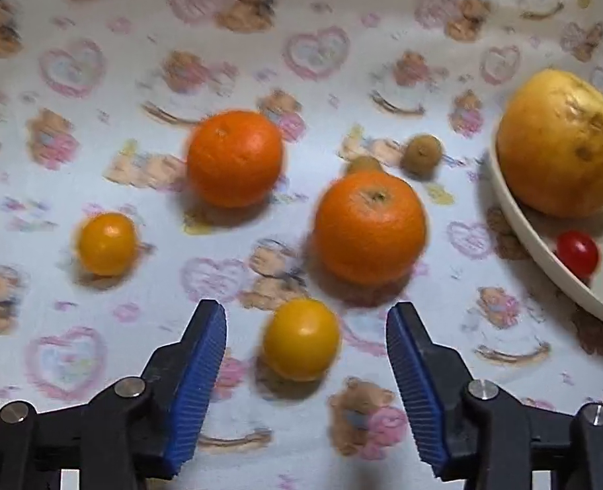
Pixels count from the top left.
- Which is at a greater distance from the camera, the small yellow-orange fruit at (301, 340) or the large yellow fruit at (562, 141)?
- the large yellow fruit
- From the camera's viewpoint, is point (215, 360) closer in than point (446, 161)?
- yep
- Which one is deeper in the image, point (580, 299) or point (112, 147)?
- point (112, 147)
- distance the small yellow-orange fruit at (301, 340) and the large yellow fruit at (562, 141)
- about 15.7 cm
- What's the z-distance of point (416, 168) from the camera?
- about 22.1 cm
- Is it more than 37 cm from the camera to point (213, 221)?
- nope
- Say how far point (112, 147) is from point (446, 161).
- about 20.0 cm
